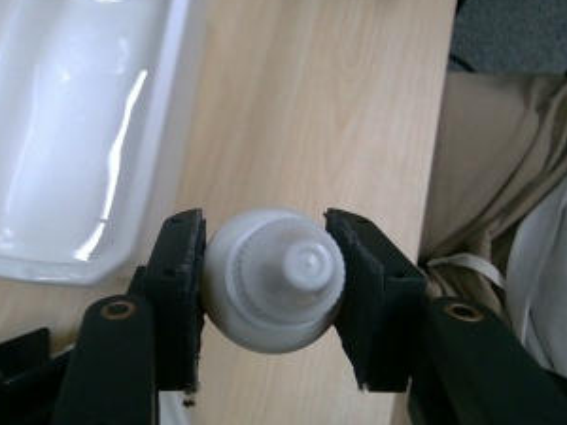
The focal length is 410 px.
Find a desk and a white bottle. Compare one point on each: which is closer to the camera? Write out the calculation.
Desk: pixel (301, 102), depth ≈ 30.7 cm
White bottle: pixel (273, 278), depth ≈ 7.8 cm
Compare the depths: 7.8 < 30.7
Closer to the camera: white bottle
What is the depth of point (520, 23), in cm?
103.2
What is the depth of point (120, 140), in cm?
29.8
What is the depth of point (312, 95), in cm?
30.9
